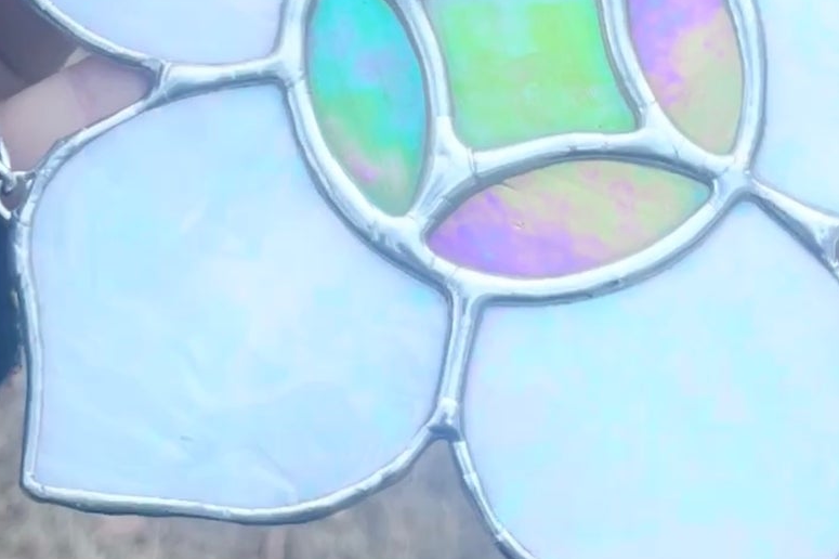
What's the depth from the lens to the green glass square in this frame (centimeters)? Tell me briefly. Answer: Depth: 35.1 cm.
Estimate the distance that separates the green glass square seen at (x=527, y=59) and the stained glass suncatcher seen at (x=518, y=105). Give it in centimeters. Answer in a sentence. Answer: It's about 0.8 cm.
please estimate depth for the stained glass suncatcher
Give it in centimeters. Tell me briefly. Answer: 35.0 cm from the camera.
